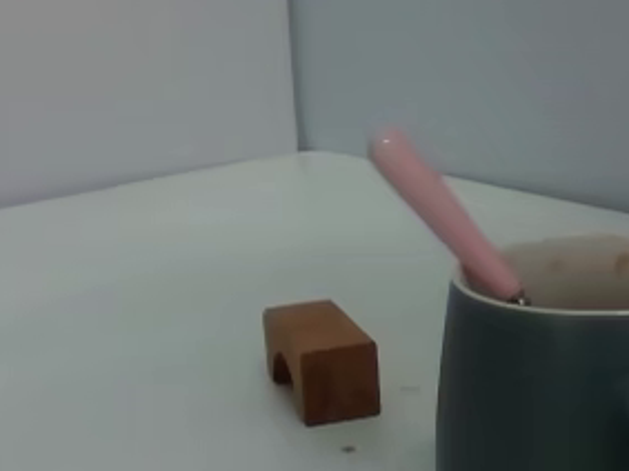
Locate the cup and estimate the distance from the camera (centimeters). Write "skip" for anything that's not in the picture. x=605, y=427, 31.5 cm
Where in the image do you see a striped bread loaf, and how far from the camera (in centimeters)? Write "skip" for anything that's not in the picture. skip
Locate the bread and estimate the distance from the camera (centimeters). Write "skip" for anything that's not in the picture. skip
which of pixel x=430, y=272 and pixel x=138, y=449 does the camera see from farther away pixel x=430, y=272
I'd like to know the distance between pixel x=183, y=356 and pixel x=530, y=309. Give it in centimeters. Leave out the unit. 28.8
